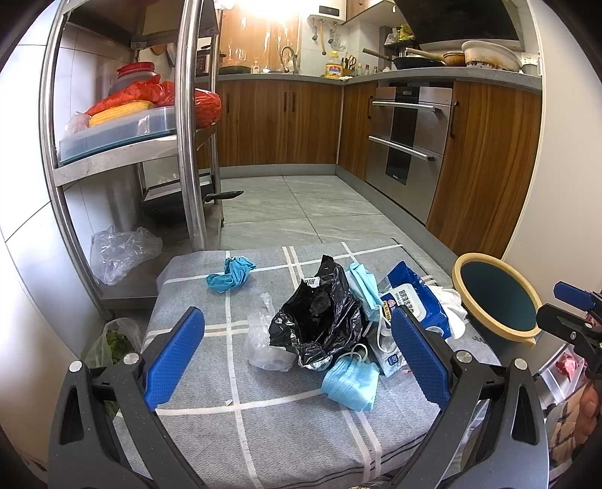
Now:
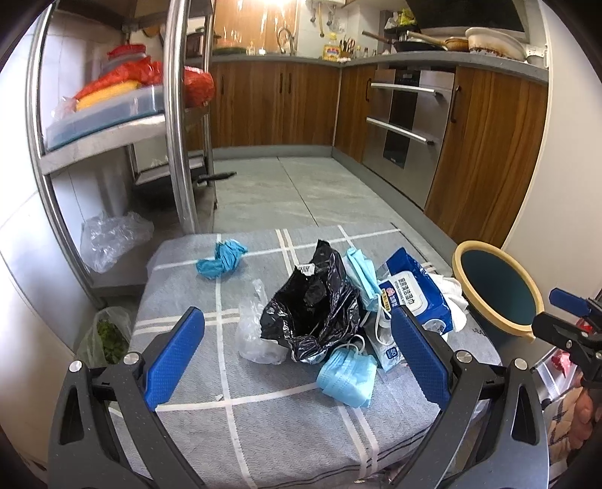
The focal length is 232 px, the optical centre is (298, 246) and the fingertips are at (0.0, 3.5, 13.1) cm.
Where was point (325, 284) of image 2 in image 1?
[329, 296]
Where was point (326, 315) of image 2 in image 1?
[330, 324]
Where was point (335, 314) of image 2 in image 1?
[339, 323]
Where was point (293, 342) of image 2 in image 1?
[300, 348]
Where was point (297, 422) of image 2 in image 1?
[303, 425]
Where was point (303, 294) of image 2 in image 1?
[309, 305]
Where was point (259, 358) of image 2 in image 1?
[267, 365]
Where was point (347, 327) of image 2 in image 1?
[350, 335]
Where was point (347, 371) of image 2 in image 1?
[350, 376]
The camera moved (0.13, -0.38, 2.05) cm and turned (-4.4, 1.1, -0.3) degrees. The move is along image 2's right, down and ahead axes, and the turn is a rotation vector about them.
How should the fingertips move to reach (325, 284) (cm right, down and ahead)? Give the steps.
Same point in image 1: (329, 296)
Lens distortion: small
Corrected for the turn = (329, 296) rotated by (4.4, -1.1, 0.3) degrees = (324, 278)
Shift in y = 278 - 284 = -6 px, too small to triangulate
Depth ≈ 22.4 cm
Right of the camera = (x - centre x) * depth / focal length = (325 - 298) * 22.4 / 232 = 2.6 cm
Down from the camera = (y - centre y) * depth / focal length = (284 - 246) * 22.4 / 232 = 3.7 cm
Offset = (right, down, depth) - fingertips = (2.6, 3.7, 22.4) - (0.0, 3.5, 13.1) = (2.6, 0.2, 9.3) cm
Between the fingers? no
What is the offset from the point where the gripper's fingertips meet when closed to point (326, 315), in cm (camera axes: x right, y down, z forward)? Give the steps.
Same point in image 1: (330, 324)
Lens distortion: small
Corrected for the turn = (330, 324) rotated by (4.4, -1.1, 0.3) degrees = (324, 305)
Shift in y = 305 - 315 = -10 px
Pixels from centre = 305 - 246 = 59 px
Depth = (focal length * move down - pixels from centre * move ahead) / shift = (232 * (-0.38) - 59 * 2.05) / (-10) = (-88.16 - 120.95) / (-10) = -209.11 / (-10) = 20.9 cm
Right of the camera ≈ 2.6 cm
Down from the camera ≈ 6.4 cm
Offset = (right, down, depth) - fingertips = (2.6, 6.4, 20.9) - (0.0, 3.5, 13.1) = (2.6, 2.9, 7.8) cm
Between the fingers? no
